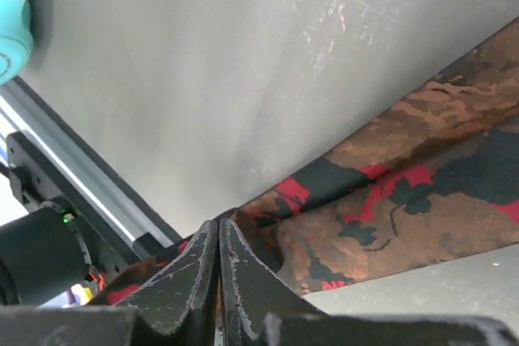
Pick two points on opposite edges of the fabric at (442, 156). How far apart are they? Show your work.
Actual span ~ 4.9 cm
Endpoints: (403, 99), (504, 245)
Apparent span = sqrt((504 - 403)**2 + (245 - 99)**2) = 178 px
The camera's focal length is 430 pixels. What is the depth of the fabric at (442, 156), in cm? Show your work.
Depth = focal length * actual span / apparent span = 430 * 4.9 / 178 = 11.8 cm
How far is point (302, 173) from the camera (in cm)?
16.4
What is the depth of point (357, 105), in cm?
14.3
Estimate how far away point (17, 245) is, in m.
0.269
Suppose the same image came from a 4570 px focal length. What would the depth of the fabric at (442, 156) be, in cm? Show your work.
Depth = focal length * actual span / apparent span = 4570 * 4.9 / 178 = 125.8 cm
